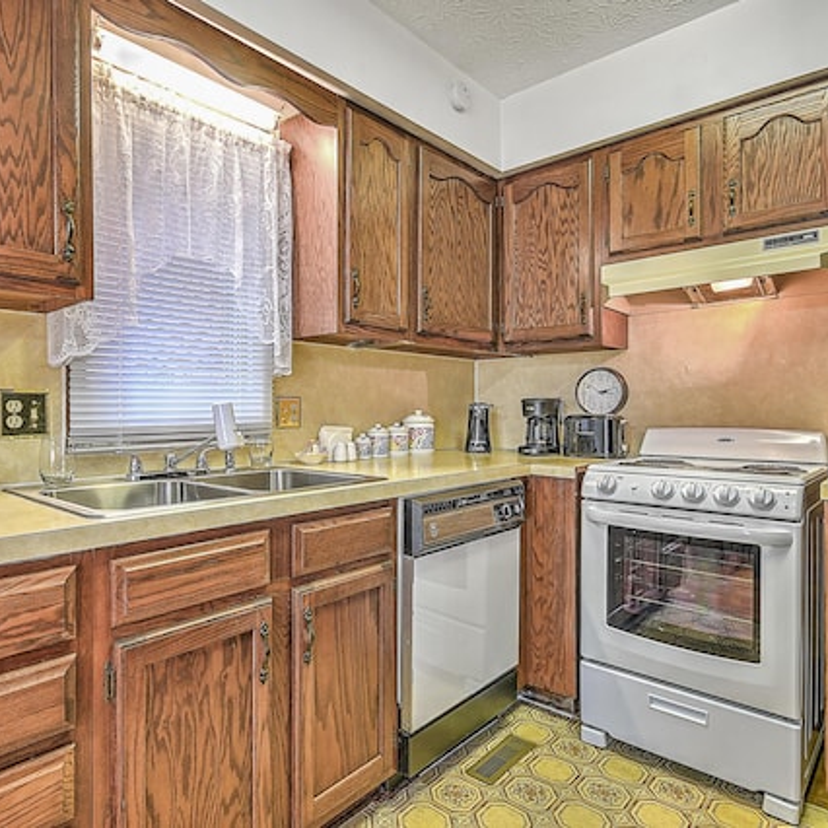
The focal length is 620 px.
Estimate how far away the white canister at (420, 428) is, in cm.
278.3
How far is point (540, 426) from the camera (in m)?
2.840
